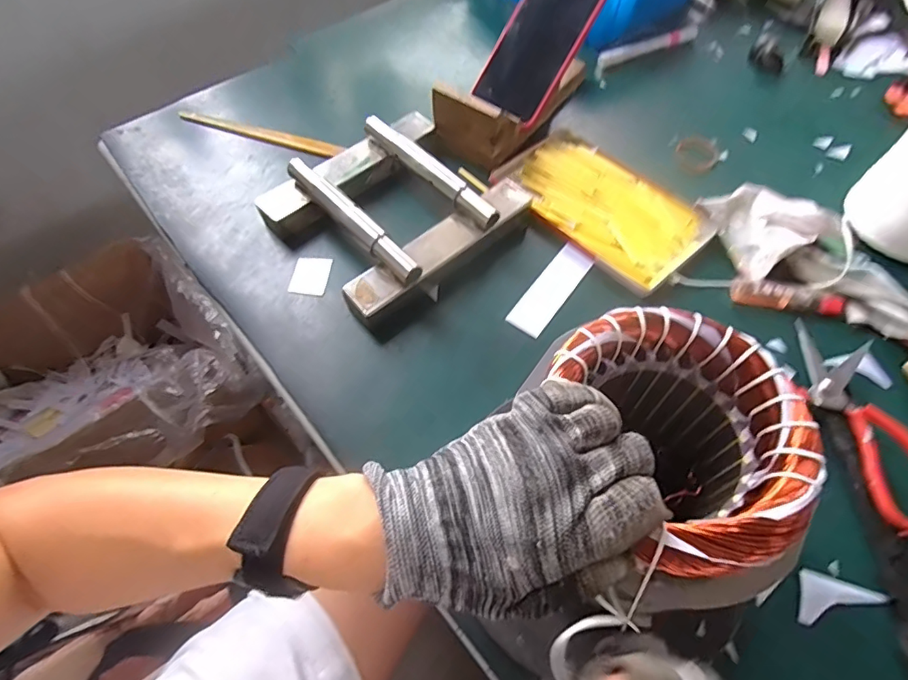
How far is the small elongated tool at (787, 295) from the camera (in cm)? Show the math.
Opposite edges: (729, 288), (845, 307)
Physical size across the line of sight: about 10.3 cm
Size in pixels = sqrt((845 - 729)^2 + (307 - 288)^2) = 118 px
Focal length: about 500 px
Distance = focal length * physical size / size in pixels = 500 * 10.3 / 118 = 43.6 cm
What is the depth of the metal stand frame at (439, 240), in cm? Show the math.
Opposite edges: (358, 319), (515, 181)
Physical size across the line of sight: about 19.8 cm
Size in pixels = sqrt((515 - 358)^2 + (319 - 181)^2) = 209 px
Distance = focal length * physical size / size in pixels = 500 * 19.8 / 209 = 47.4 cm
